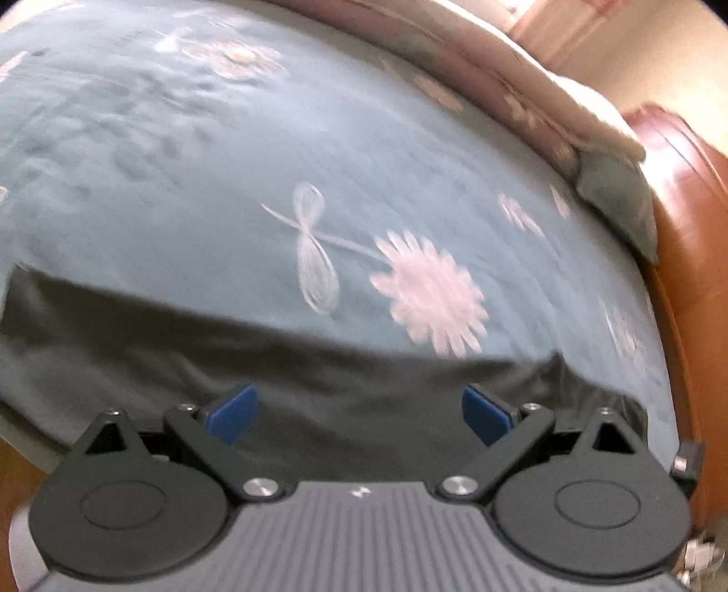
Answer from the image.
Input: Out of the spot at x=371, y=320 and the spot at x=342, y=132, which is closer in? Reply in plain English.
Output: I'd say the spot at x=371, y=320.
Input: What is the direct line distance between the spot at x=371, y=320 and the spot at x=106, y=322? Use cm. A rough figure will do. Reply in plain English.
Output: approx 21 centimetres
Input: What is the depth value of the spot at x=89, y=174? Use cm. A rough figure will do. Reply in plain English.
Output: It's roughly 22 centimetres from the lens.
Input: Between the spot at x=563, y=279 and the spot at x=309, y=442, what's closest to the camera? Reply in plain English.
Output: Going with the spot at x=309, y=442.
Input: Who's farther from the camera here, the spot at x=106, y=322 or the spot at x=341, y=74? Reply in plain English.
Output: The spot at x=341, y=74 is further away.
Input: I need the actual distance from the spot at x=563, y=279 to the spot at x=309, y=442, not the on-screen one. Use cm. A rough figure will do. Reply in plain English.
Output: I get 51 centimetres.
